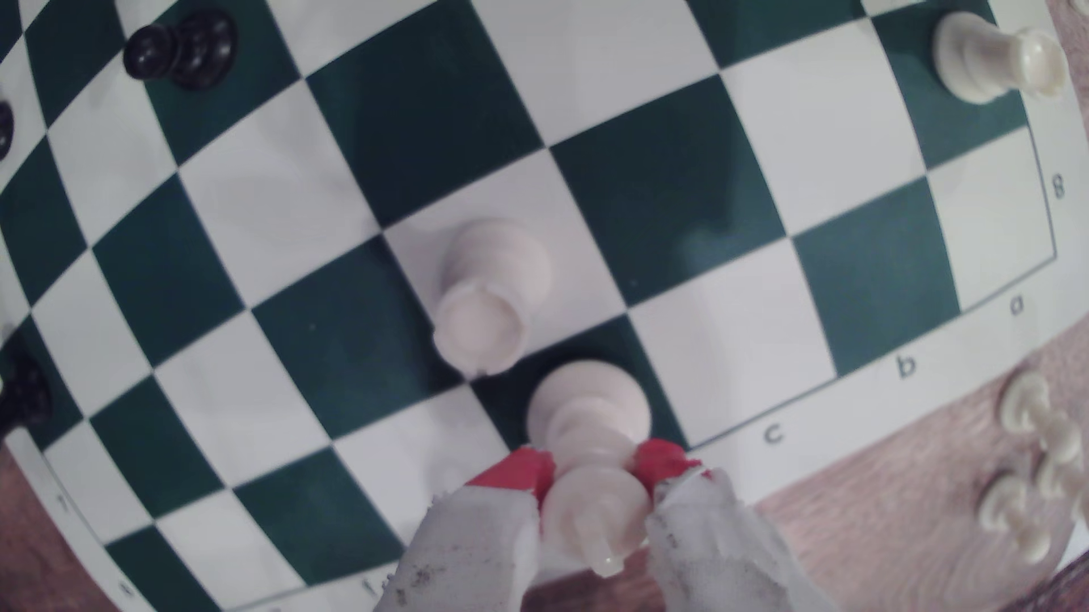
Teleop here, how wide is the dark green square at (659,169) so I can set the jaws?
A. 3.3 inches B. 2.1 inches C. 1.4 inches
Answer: C
